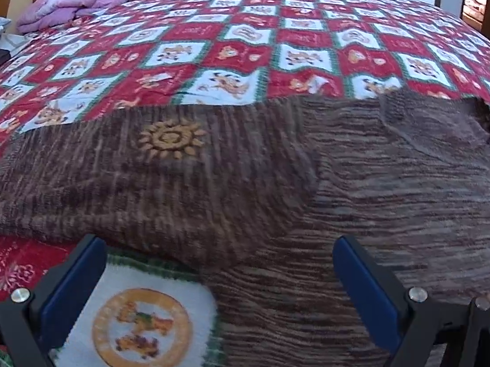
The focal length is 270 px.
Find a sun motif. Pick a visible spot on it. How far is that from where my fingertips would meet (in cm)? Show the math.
Where the fingertips would meet: pixel (217, 228), depth ≈ 13.1 cm
Sun motif: pixel (165, 137), depth ≈ 22.0 cm
Forward = object depth - fingertip depth = 22.0 - 13.1 = 8.9 cm
Right of the fingertips ≈ -4.3 cm
Down from the fingertips ≈ -5.2 cm
Distance = sqrt(forward^2 + right^2 + down^2) = sqrt(8.9^2 + (-4.3)^2 + (-5.2)^2) = 11.2 cm
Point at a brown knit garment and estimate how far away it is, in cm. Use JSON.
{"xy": [197, 185], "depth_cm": 18.1}
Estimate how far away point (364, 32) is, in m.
0.41
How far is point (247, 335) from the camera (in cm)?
10.8
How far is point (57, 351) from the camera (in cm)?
9.8
